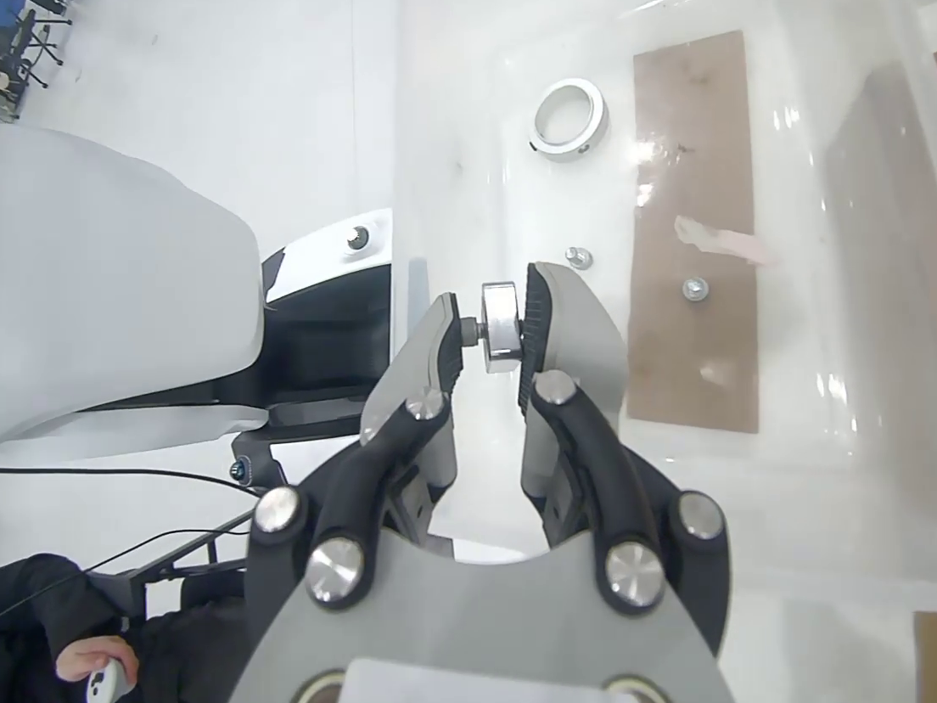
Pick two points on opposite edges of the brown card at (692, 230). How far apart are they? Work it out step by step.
Actual span ≈ 21.3 cm
Opposite edges: (692, 42), (692, 425)
Span in the image = 425 − 42 = 383 px
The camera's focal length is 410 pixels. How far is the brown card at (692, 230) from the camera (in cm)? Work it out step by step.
Depth = focal length × actual span ÷ span in the image = 410 × 21.3 ÷ 383 = 22.8 cm
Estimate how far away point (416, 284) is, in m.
0.195
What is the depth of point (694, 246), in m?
0.217
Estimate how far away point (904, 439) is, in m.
0.156
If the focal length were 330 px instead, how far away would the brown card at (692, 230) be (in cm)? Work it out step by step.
Depth = focal length × actual span ÷ span in the image = 330 × 21.3 ÷ 383 = 18.4 cm
